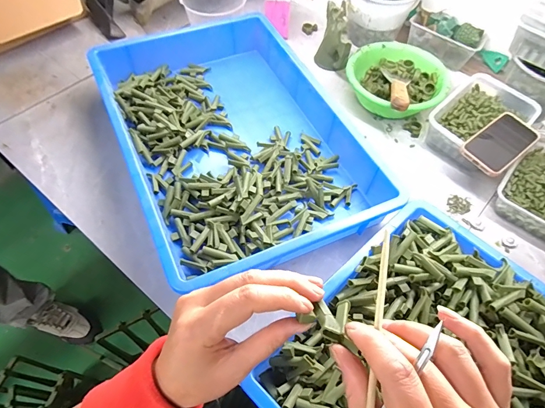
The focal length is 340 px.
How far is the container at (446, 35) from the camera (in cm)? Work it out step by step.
Endpoints: (410, 18), (480, 50)
Real size: about 17.6 cm
Size in the image = sqrt((480 - 410)^2 + (50 - 18)^2) = 77 px
Depth = focal length * real size / size in the image = 340 * 17.6 / 77 = 77.7 cm
